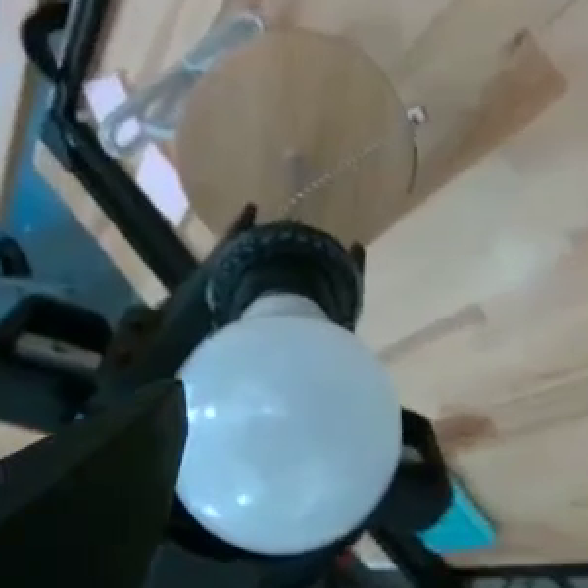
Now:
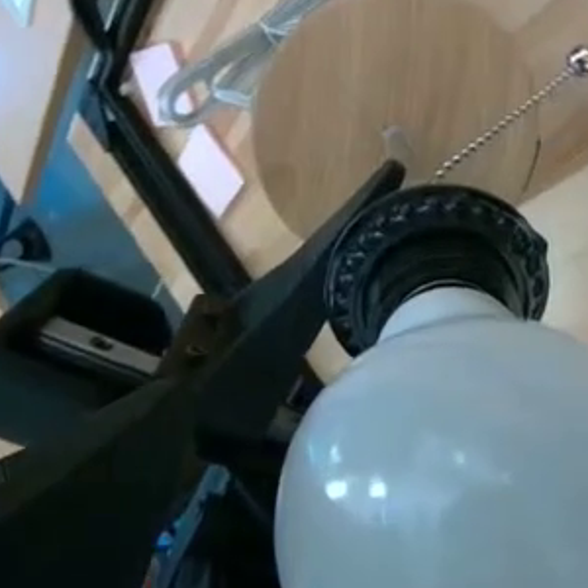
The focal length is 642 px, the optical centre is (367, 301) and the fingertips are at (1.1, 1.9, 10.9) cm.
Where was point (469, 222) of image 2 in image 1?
[297, 247]
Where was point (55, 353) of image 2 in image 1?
[30, 359]
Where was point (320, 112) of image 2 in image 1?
[232, 143]
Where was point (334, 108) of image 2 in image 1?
[243, 137]
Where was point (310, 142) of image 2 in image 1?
[227, 165]
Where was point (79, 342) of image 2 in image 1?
[46, 349]
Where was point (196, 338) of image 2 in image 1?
[127, 341]
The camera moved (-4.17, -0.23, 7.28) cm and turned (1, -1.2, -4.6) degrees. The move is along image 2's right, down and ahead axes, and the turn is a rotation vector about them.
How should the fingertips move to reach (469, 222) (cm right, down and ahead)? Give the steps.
Match in image 1: (297, 247)
Lens distortion: small
Corrected for the turn = (297, 247) rotated by (-1, 1.2, 4.6) degrees = (315, 253)
Shift in x = 315 - 469 = -154 px
Pixels from centre = 315 - 367 = -52 px
Depth = (focal length * move right - pixels from centre * move ahead) / shift = (642 * (-4.17) - (-52) * 7.28) / (-154) = (-2677.14 - (-378.56)) / (-154) = -2298.58 / (-154) = 14.9 cm
Right of the camera = (x - centre x) * depth / focal length = (469 - 367) * 14.9 / 642 = 2.4 cm
Down from the camera = (y - centre y) * depth / focal length = (222 - 301) * 14.9 / 642 = -1.8 cm
Offset = (right, down, depth) - fingertips = (2.4, -1.8, 14.9) - (1.1, 1.9, 10.9) = (1.3, -3.7, 4.0) cm
Between the fingers? no
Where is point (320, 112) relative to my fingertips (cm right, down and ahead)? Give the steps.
Match in image 1: (232, 143)
Lens distortion: small
Corrected for the turn = (232, 143) rotated by (-1, 1.2, 4.6) degrees = (259, 146)
Shift in x = 259 - 320 = -61 px
Pixels from centre = 259 - 367 = -108 px
Depth = (focal length * move right - pixels from centre * move ahead) / shift = (642 * (-4.17) - (-108) * 7.28) / (-61) = (-2677.14 - (-786.24)) / (-61) = -1890.9 / (-61) = 31.0 cm
Right of the camera = (x - centre x) * depth / focal length = (320 - 367) * 31.0 / 642 = -2.3 cm
Down from the camera = (y - centre y) * depth / focal length = (112 - 301) * 31.0 / 642 = -9.1 cm
Offset = (right, down, depth) - fingertips = (-2.3, -9.1, 31.0) - (1.1, 1.9, 10.9) = (-3.4, -11.0, 20.1) cm
Between the fingers? no
